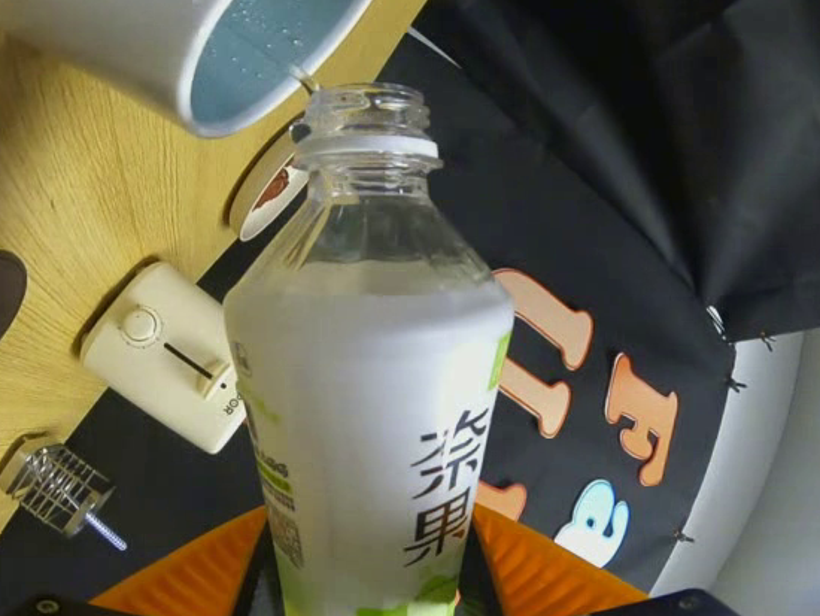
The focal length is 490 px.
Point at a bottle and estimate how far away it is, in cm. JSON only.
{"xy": [369, 303], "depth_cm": 7.8}
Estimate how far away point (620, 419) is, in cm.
89.0
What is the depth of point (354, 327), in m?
0.08
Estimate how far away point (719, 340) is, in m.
1.18
